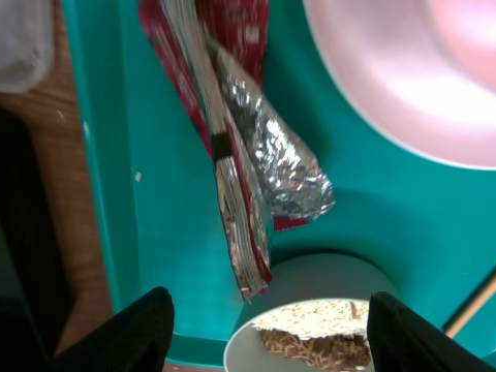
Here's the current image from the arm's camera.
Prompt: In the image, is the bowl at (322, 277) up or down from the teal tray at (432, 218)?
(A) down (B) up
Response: A

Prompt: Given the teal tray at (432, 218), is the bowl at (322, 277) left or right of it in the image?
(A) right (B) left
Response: B

